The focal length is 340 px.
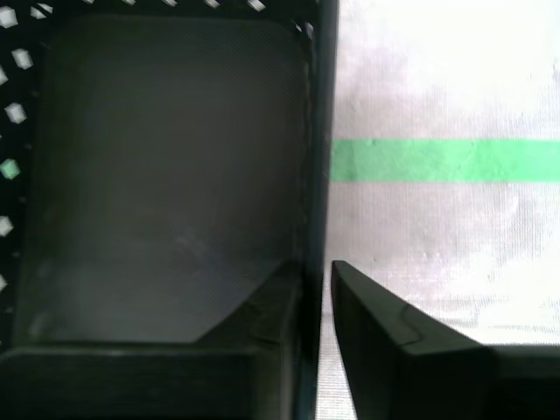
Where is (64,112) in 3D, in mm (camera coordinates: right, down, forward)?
(-101, -45, 152)

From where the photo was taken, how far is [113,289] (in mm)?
148

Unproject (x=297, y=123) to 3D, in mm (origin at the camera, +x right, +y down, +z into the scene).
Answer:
(5, -38, 149)

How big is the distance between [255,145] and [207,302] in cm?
7.2

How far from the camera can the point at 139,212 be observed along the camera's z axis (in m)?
0.149

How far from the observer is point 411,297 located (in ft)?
0.480

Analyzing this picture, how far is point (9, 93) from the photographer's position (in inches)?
5.48

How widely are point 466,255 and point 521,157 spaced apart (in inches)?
1.94

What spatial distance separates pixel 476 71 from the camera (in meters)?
0.150

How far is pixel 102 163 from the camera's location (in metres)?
0.151

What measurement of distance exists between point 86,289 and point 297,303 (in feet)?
0.378

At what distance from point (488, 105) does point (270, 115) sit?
0.317 ft

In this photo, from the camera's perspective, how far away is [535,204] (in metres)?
0.146

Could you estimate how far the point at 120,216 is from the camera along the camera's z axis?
0.149 m

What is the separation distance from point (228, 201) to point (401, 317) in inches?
3.85

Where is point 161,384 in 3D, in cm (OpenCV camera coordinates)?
(-1.3, 1.8, 3.5)

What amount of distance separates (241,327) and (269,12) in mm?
139

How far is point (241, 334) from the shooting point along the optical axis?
5.9 cm
